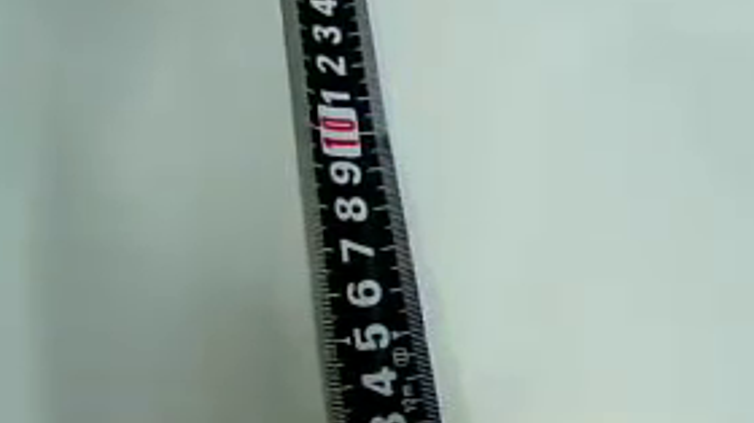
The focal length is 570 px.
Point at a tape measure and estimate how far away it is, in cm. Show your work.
Pixel: (386, 413)
Edge pixels: (307, 224), (402, 207)
Size in pixels = sqrt((402 - 307)**2 + (224 - 207)**2) = 97 px
Actual size ~ 2.2 cm
Distance from the camera = focal length * actual size / size in pixels = 570 * 2.2 / 97 = 12.9 cm
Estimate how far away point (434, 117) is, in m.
0.145
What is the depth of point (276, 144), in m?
0.145
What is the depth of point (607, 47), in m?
0.147
